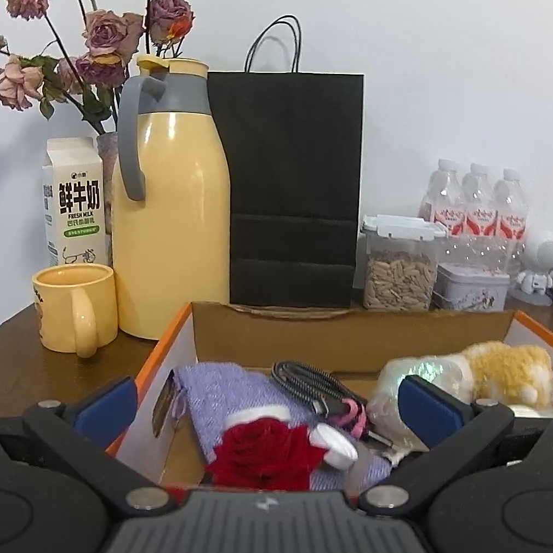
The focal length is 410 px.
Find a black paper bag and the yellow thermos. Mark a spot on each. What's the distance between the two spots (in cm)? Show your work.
Black paper bag: at (293, 186), depth ≈ 54.5 cm
Yellow thermos: at (172, 224), depth ≈ 41.8 cm
Difference in the image plane ≈ 15.0 cm
Depth difference = 54.5 - 41.8 = 12.7 cm
Straight-line distance = √(difference in the image plane² + depth difference²) = √(15.0² + 12.7²) = 19.7 cm
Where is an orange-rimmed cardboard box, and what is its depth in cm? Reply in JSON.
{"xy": [183, 329], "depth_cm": 33.3}
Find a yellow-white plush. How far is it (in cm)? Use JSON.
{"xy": [507, 367], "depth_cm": 26.3}
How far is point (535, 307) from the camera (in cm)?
60.4
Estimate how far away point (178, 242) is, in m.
0.425
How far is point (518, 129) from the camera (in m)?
0.604
